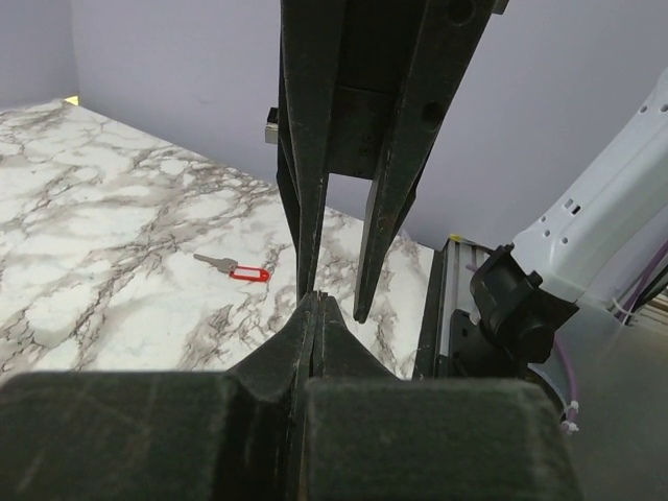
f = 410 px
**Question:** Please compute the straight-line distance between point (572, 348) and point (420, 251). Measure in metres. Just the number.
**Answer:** 0.252

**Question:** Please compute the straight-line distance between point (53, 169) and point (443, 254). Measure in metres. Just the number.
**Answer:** 0.595

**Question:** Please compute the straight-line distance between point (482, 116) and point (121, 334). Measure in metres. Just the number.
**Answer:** 0.551

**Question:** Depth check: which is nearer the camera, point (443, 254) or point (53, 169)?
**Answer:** point (53, 169)

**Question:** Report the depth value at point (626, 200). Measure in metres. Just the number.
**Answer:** 0.311

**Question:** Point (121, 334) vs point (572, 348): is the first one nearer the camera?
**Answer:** yes

